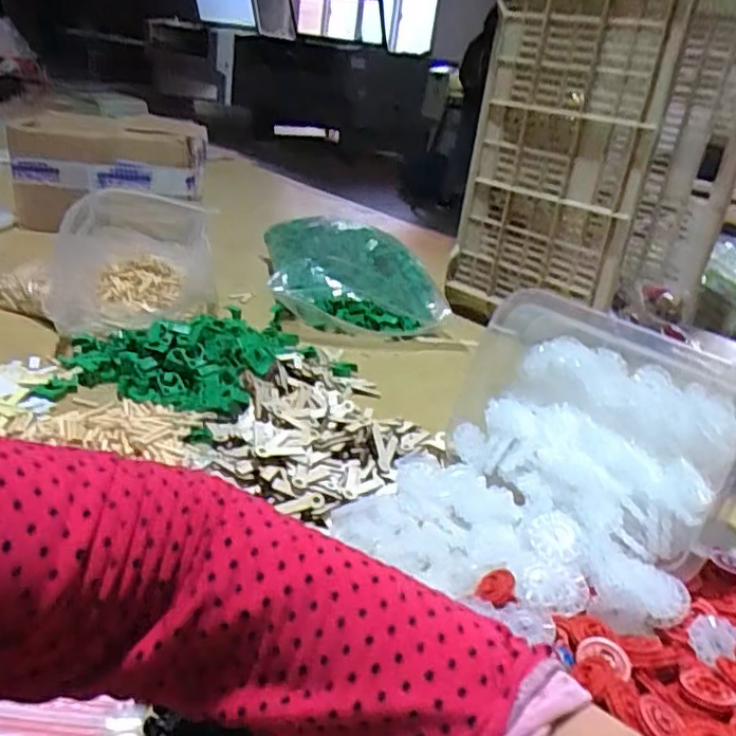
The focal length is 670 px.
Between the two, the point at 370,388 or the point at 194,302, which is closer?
the point at 370,388

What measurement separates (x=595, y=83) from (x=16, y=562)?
82.8 centimetres

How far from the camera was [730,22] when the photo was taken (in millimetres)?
937

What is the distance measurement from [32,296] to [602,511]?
70.1cm

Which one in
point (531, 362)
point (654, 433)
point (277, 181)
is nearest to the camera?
point (654, 433)

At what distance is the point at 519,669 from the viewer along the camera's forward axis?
23.8cm

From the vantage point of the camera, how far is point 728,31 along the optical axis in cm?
94.3

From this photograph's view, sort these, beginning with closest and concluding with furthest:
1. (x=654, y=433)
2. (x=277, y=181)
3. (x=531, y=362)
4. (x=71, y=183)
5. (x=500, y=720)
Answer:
(x=500, y=720) < (x=654, y=433) < (x=531, y=362) < (x=71, y=183) < (x=277, y=181)

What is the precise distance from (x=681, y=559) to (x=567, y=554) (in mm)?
87

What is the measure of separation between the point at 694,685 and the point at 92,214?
2.606 ft

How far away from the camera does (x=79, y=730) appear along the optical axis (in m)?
0.363

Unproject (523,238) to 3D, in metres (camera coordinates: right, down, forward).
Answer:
(0.218, -0.181, 0.932)

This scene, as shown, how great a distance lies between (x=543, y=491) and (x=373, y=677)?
0.342 meters

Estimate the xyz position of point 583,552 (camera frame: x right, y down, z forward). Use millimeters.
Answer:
(161, 138, 499)

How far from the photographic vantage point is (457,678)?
0.769 feet

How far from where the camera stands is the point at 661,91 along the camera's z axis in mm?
776

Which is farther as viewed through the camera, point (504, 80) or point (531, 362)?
point (504, 80)

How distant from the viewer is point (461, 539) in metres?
0.534

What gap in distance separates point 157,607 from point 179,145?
101.6 centimetres

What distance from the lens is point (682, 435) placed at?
0.556 m

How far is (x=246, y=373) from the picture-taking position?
67.0cm

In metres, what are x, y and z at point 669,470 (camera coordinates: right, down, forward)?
(0.238, 0.080, 0.524)

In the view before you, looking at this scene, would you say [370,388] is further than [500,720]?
Yes
